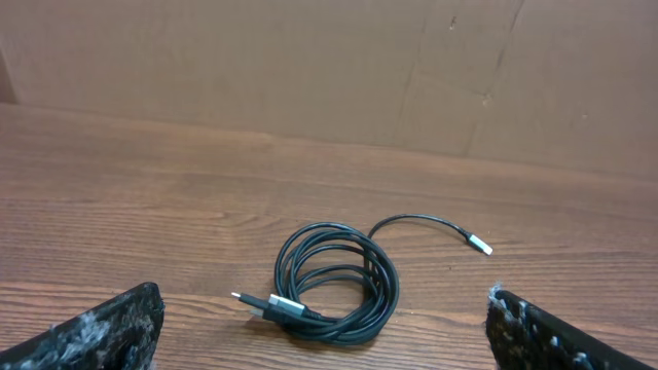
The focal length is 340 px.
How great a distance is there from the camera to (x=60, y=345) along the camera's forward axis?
60 mm

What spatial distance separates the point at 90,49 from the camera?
51.2cm

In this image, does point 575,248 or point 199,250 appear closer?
point 199,250

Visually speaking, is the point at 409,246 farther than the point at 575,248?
No

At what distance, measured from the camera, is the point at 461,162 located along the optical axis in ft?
1.987

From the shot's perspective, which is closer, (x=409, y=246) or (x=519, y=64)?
(x=409, y=246)

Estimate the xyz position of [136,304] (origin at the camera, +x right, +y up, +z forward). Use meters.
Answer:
(-0.048, -0.029, 0.082)

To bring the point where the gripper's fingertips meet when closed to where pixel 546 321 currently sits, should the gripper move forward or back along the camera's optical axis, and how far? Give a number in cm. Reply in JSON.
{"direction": "back", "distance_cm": 2.2}

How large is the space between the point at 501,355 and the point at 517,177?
1.894ft

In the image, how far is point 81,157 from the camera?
0.451 metres

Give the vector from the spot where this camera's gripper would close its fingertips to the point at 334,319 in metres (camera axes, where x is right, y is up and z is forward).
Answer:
(0.005, -0.072, 0.170)

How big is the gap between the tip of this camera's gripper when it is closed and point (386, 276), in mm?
205

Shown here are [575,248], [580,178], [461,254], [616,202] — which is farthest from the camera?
[580,178]

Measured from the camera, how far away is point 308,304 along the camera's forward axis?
0.296 m

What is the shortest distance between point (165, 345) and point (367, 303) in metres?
0.160

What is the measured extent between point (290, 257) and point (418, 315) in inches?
5.03

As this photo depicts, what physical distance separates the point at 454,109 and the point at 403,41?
0.504ft

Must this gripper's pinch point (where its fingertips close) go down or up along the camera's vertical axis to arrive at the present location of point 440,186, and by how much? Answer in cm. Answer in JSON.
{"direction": "up", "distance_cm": 3.3}

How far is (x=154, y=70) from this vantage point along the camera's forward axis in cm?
53.2

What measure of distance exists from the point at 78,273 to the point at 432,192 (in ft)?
1.418

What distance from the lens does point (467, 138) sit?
62.0 cm

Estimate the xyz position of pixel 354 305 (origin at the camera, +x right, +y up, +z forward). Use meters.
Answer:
(0.022, -0.108, 0.302)

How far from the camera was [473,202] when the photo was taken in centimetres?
48.7

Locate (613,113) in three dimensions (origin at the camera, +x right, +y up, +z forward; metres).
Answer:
(0.523, 0.134, 0.610)

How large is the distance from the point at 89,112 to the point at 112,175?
0.715 ft

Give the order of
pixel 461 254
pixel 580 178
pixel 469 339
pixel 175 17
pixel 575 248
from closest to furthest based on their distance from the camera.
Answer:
pixel 469 339
pixel 461 254
pixel 575 248
pixel 175 17
pixel 580 178

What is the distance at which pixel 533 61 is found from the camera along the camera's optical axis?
1.818 feet
